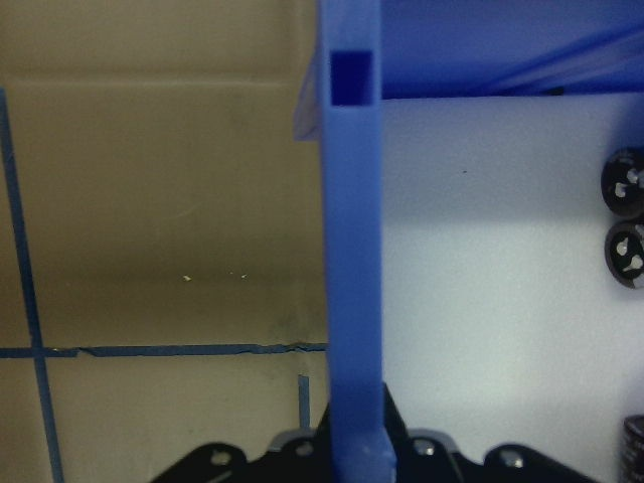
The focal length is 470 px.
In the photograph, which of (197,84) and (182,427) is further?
(182,427)

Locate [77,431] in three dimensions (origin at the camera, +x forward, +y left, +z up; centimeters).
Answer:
(43.6, 23.3, -17.9)

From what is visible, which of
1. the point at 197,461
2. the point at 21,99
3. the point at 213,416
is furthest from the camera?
the point at 213,416

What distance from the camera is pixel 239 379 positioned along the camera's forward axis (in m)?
0.43

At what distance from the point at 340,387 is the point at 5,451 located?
481mm

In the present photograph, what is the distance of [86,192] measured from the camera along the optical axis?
1.280ft

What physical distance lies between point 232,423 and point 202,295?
0.423 ft

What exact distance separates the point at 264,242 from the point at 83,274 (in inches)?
6.30

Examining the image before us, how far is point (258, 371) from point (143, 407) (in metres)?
0.11

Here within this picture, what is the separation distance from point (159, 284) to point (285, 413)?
0.551 ft

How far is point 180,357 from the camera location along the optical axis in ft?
1.39

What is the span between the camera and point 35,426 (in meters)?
0.43

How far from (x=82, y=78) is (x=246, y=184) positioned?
0.503ft

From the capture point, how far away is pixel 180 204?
0.40m

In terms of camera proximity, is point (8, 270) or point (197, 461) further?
point (8, 270)

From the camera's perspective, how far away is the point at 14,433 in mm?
434

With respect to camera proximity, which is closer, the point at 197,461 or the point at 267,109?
the point at 197,461

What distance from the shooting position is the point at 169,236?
401 mm

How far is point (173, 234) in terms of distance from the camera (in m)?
0.40

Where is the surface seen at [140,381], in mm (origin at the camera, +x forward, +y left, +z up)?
(428, 171, -130)

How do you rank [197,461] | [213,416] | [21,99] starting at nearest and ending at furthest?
[197,461] → [21,99] → [213,416]

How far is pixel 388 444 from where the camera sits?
0.11 m

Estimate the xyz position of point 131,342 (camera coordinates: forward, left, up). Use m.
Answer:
(0.420, 0.176, -0.092)
